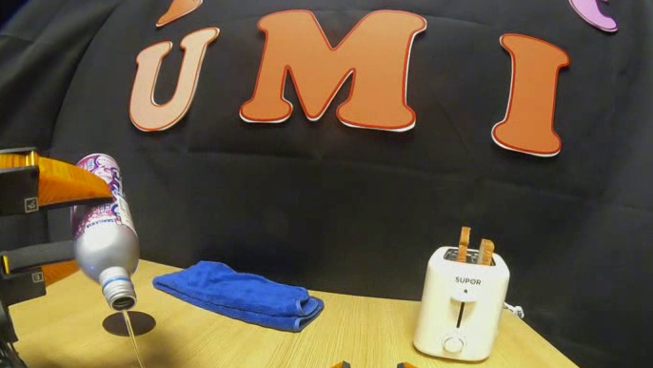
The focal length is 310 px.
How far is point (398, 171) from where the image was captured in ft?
1.93

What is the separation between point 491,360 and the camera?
32.7 cm

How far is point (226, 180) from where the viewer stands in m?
0.68

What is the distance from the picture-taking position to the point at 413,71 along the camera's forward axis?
0.56m

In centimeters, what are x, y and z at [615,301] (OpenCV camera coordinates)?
(64.9, 27.0, 40.7)

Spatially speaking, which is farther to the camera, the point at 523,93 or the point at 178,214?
the point at 178,214

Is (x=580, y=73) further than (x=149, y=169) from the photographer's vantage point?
No

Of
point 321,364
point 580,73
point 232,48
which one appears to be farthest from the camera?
point 232,48

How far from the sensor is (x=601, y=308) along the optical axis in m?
0.42

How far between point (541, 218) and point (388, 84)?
0.43m

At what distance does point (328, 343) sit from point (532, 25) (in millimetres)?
837

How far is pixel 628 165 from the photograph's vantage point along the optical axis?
41.4 cm

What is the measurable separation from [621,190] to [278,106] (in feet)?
2.52

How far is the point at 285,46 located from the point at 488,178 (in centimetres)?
54.0

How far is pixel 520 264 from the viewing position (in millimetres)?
515

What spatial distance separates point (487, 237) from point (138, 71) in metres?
1.04

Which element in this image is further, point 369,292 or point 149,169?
point 149,169

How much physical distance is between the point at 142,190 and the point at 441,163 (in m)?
0.75

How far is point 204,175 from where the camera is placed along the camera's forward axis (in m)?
0.69

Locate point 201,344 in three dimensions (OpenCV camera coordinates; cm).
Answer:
(-20.4, 26.3, 38.0)

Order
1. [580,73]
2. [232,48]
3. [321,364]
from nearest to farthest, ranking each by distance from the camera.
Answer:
1. [321,364]
2. [580,73]
3. [232,48]

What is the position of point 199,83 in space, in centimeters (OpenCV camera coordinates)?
(-32.0, -29.2, 68.2)

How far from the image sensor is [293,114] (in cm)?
63.6
